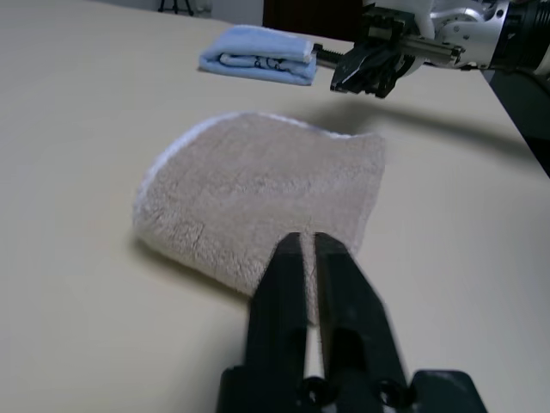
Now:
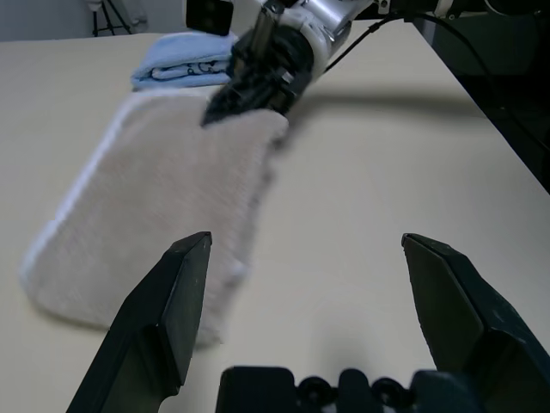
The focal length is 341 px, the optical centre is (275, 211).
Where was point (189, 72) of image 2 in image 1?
[256, 64]
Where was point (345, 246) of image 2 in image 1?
[391, 262]
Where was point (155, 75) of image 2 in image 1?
[223, 59]
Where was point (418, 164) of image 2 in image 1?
[471, 201]
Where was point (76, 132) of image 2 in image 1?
[139, 95]
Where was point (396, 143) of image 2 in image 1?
[452, 176]
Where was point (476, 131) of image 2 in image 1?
[534, 182]
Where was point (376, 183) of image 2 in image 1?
[428, 209]
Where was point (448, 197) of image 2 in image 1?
[499, 239]
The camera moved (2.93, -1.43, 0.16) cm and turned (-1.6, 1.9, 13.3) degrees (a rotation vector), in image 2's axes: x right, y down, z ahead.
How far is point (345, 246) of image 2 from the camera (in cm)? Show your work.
In image 1: (391, 262)
Lens distortion: small
Corrected for the turn = (391, 262) rotated by (1.6, -1.9, -13.3) degrees = (386, 226)
Disparity in x = 386 - 345 = 41 px
Pixels from centre = 386 - 275 = 111 px
Depth = (focal length · move right - pixels from centre · move ahead) / disparity = (341 · 2.93 - 111 · 0.16) / 41 = (999.13 - 17.76) / 41 = 981.37 / 41 = 23.9 cm
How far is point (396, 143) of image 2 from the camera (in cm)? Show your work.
In image 1: (452, 176)
Lens distortion: small
Corrected for the turn = (452, 176) rotated by (1.6, -1.9, -13.3) degrees = (425, 129)
Disparity in x = 425 - 396 = 29 px
Pixels from centre = 425 - 275 = 150 px
Depth = (focal length · move right - pixels from centre · move ahead) / disparity = (341 · 2.93 - 150 · 0.16) / 29 = (999.13 - 24) / 29 = 975.13 / 29 = 33.6 cm
